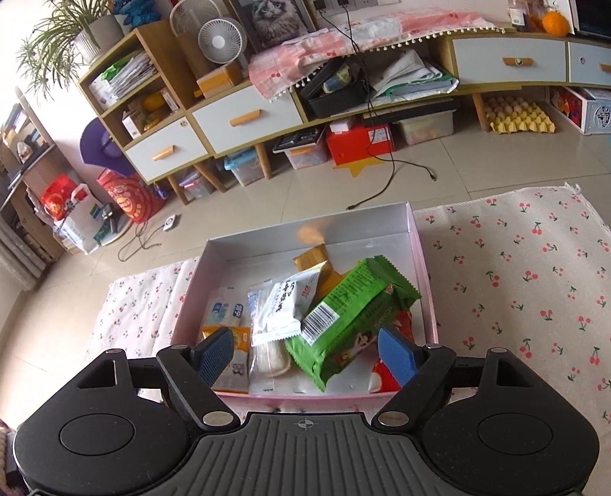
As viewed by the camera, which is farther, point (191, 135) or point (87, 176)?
point (87, 176)

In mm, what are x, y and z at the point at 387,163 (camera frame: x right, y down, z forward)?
(277, -290, 963)

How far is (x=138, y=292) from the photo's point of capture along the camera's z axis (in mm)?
437

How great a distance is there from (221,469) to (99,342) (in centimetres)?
49.1

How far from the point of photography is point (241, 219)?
1.065 metres

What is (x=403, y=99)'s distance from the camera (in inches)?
32.07

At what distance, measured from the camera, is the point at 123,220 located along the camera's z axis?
1474 millimetres

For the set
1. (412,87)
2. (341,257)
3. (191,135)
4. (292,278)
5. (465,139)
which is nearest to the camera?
(292,278)

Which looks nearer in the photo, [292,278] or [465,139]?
[292,278]

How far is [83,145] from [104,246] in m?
0.671

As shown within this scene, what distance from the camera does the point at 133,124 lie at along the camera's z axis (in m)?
0.994

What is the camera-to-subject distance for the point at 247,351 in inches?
10.66

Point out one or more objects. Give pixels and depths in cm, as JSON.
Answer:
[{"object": "green packet", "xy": [357, 310], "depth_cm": 21.2}, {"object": "white packet", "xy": [285, 304], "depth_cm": 24.7}]

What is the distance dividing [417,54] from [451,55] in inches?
7.11

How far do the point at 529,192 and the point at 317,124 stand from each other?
2.790 feet

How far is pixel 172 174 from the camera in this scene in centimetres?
118.9

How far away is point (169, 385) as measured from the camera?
0.229ft

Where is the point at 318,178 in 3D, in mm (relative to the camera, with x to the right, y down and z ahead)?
(45, -249, 1052)
